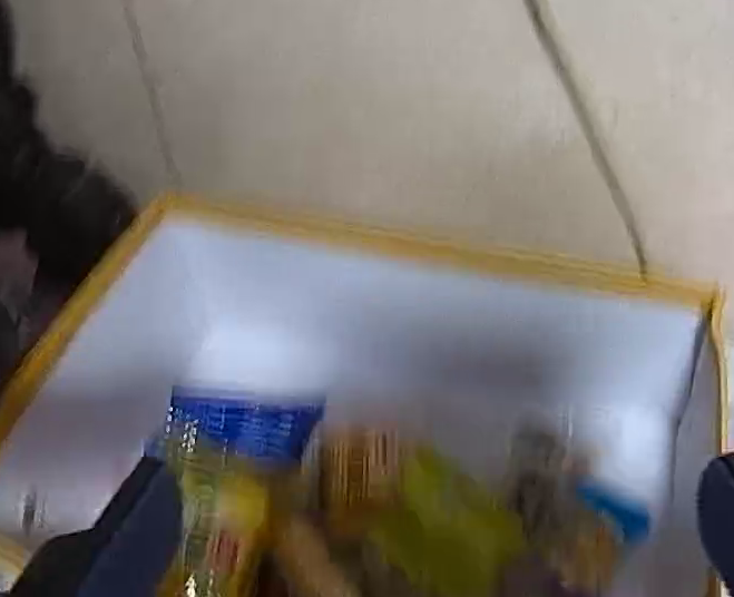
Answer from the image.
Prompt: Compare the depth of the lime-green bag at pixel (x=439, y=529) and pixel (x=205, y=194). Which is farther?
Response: pixel (x=205, y=194)

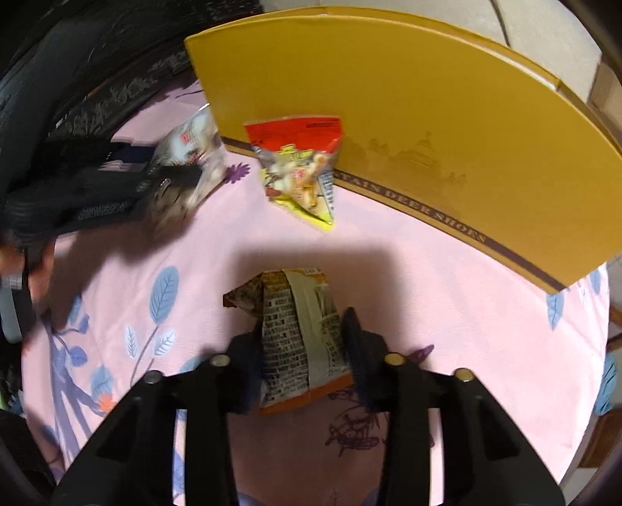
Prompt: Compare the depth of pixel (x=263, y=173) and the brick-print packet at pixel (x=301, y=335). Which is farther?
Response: pixel (x=263, y=173)

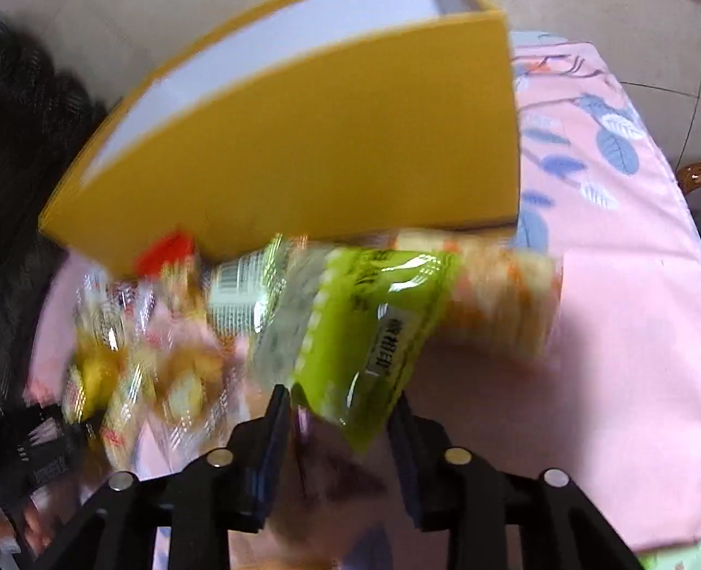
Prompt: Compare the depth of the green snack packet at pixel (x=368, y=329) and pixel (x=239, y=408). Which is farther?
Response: pixel (x=239, y=408)

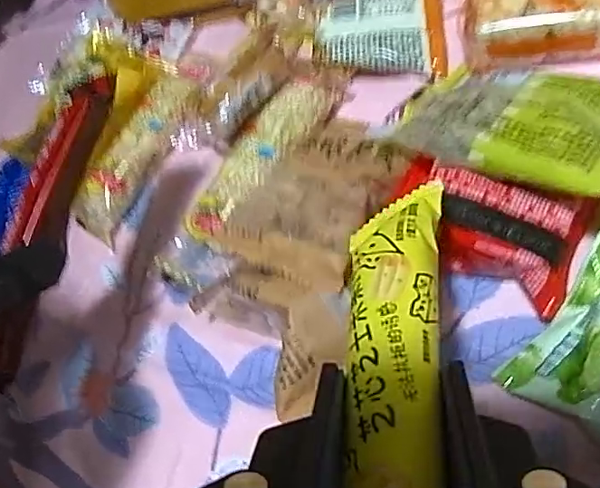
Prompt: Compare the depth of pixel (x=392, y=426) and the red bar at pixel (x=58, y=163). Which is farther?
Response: red bar at pixel (x=58, y=163)

